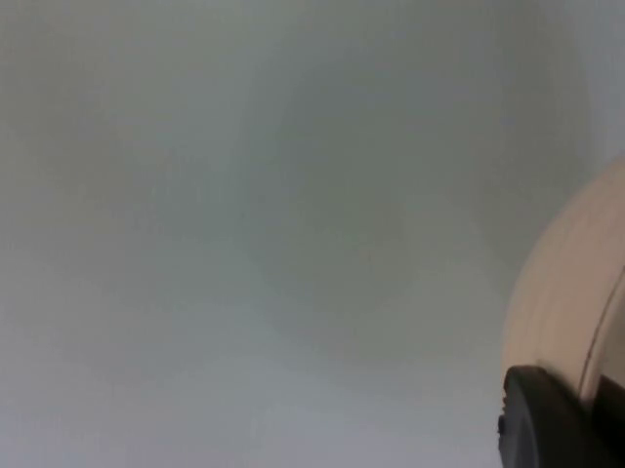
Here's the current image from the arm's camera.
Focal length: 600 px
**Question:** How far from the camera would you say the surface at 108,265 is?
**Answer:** About 21.7 cm from the camera.

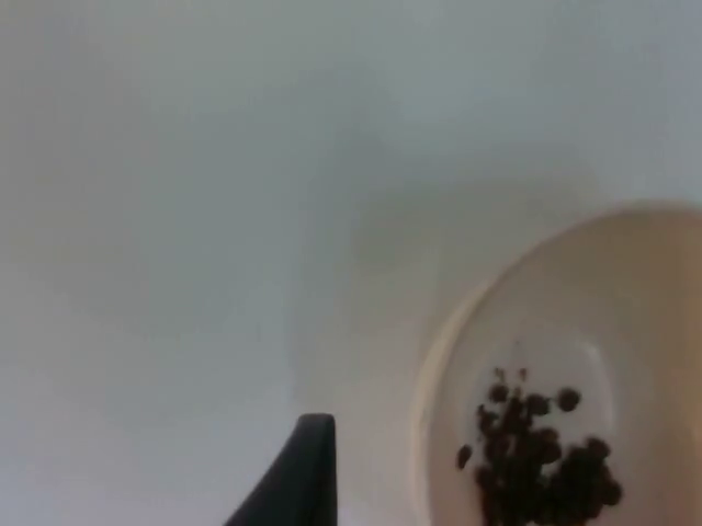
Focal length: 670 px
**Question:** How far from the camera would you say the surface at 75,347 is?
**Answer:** About 22.4 cm from the camera.

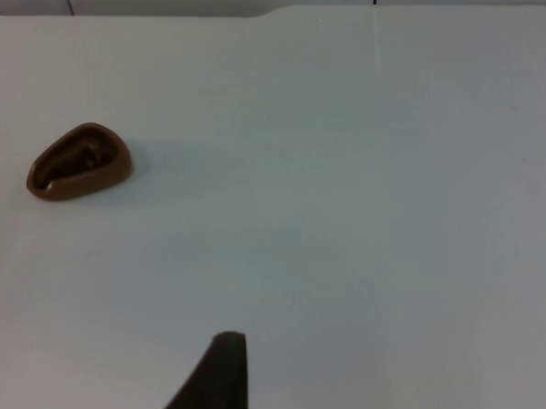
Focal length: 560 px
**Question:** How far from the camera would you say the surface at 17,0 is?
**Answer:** About 75.7 cm from the camera.

